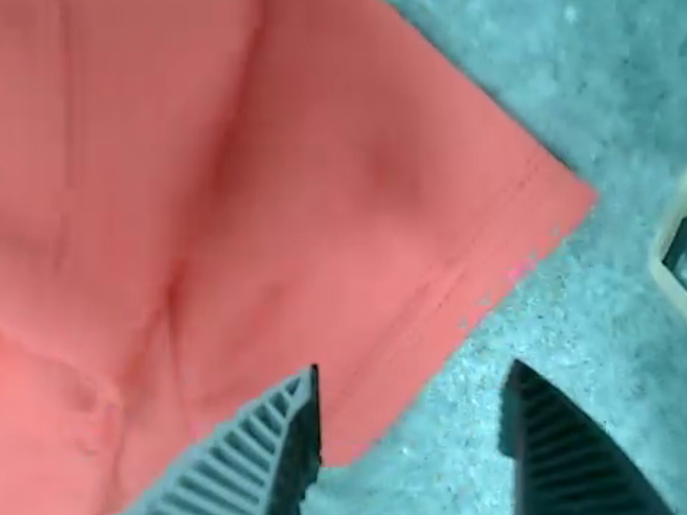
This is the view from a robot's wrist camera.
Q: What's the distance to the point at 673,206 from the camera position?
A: Estimated at 16.1 centimetres.
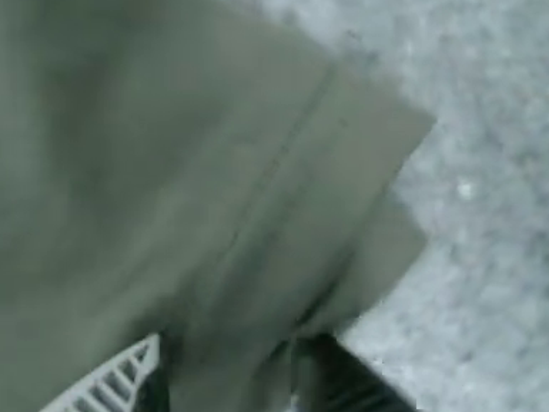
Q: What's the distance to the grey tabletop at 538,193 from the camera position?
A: Estimated at 12.6 centimetres.
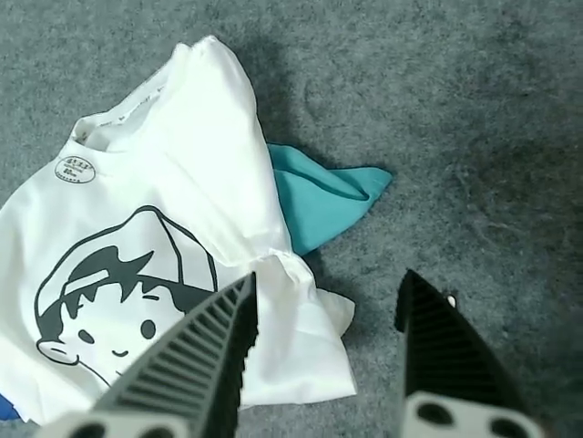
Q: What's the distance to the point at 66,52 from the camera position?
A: Estimated at 37.7 centimetres.
